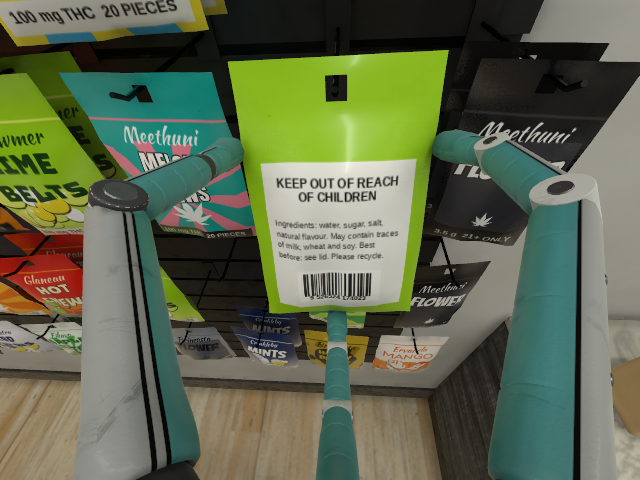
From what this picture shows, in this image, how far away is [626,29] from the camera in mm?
289

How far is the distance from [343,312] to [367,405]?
144.8 cm

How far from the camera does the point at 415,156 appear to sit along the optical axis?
0.15 metres

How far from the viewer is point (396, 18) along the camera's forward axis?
0.908ft

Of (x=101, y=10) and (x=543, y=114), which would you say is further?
(x=543, y=114)

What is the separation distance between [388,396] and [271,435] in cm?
60.4

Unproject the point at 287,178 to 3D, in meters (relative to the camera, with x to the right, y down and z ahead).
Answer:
(-0.019, -0.035, 0.162)

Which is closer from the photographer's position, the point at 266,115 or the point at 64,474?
the point at 266,115

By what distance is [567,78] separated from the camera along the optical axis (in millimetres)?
180

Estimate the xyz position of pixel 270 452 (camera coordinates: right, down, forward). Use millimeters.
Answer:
(-230, 987, 1310)

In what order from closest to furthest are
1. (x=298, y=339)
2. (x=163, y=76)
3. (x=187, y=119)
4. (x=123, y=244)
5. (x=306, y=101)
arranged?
(x=123, y=244) < (x=306, y=101) < (x=163, y=76) < (x=187, y=119) < (x=298, y=339)

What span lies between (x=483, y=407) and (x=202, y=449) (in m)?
1.24

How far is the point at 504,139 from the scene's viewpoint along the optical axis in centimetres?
11.3

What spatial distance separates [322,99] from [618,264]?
748 mm

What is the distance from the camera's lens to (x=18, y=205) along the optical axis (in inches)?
11.01

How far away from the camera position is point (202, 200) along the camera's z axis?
0.860 ft

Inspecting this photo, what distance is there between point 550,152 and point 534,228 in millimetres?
193

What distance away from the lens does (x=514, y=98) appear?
0.641 feet

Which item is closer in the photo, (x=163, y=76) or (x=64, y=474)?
(x=163, y=76)

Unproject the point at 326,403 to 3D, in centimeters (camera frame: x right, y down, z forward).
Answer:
(0.3, 8.0, 13.9)

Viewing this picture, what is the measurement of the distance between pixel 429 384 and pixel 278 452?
765 mm

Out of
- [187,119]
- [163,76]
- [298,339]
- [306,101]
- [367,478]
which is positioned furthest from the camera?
[367,478]

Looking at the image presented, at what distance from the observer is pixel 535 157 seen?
9.4cm
